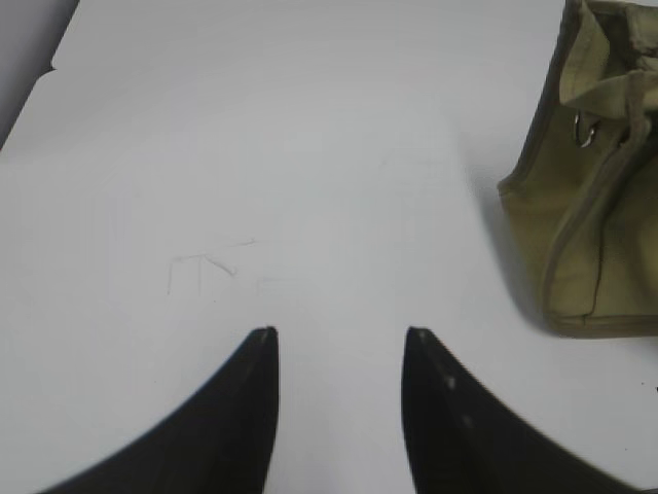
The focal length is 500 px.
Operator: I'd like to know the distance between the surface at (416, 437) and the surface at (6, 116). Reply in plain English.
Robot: The actual distance between the surface at (416, 437) and the surface at (6, 116) is close to 665 millimeters.
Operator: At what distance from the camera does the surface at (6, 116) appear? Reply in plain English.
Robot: The camera is separated from the surface at (6, 116) by 605 millimeters.
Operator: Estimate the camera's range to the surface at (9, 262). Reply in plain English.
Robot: The distance from the camera to the surface at (9, 262) is 443 millimeters.
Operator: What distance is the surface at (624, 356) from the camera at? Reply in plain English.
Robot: The range from the camera to the surface at (624, 356) is 369 millimeters.
